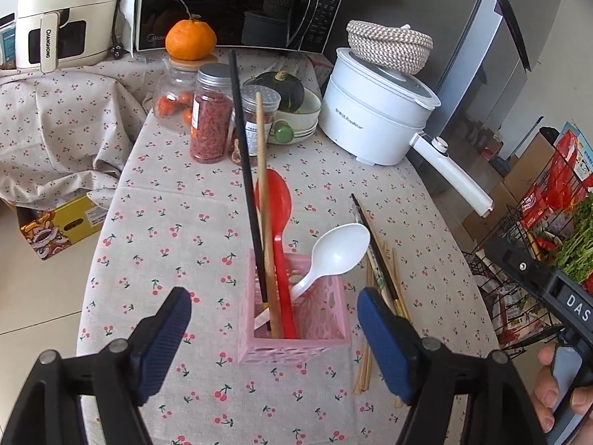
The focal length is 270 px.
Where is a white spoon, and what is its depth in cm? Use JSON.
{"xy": [341, 248], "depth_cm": 19.6}
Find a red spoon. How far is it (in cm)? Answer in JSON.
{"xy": [278, 191], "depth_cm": 18.2}
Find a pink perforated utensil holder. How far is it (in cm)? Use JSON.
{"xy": [322, 324], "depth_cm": 21.3}
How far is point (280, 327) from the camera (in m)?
0.203
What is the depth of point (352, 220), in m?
0.399
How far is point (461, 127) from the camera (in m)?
0.591
